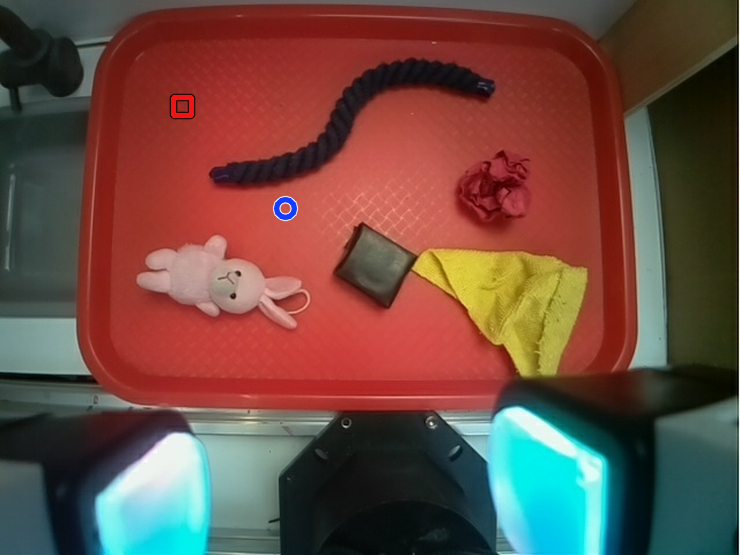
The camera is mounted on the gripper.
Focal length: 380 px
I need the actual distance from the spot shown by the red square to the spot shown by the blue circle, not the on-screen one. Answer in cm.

~10.8 cm.

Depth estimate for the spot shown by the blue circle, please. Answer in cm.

~26.2 cm.

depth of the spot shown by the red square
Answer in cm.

~26.8 cm.

